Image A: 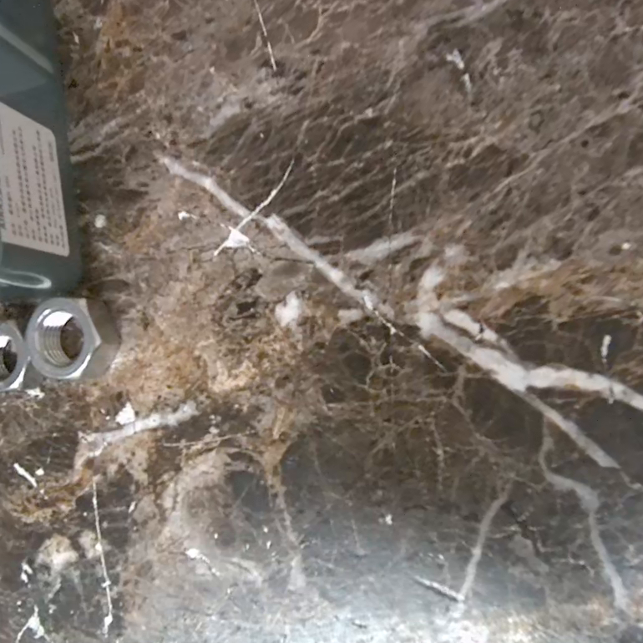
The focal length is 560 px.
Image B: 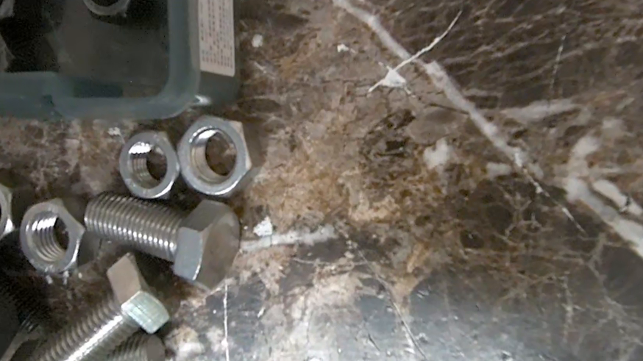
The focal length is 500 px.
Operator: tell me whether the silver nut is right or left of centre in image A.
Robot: left
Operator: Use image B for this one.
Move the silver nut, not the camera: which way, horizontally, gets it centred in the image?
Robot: right
